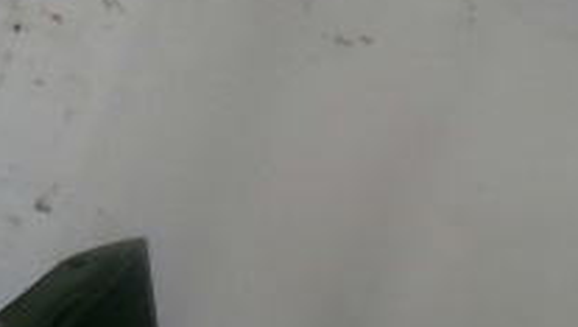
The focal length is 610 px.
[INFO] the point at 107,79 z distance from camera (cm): 27
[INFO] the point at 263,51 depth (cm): 26
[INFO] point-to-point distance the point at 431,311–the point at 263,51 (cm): 13
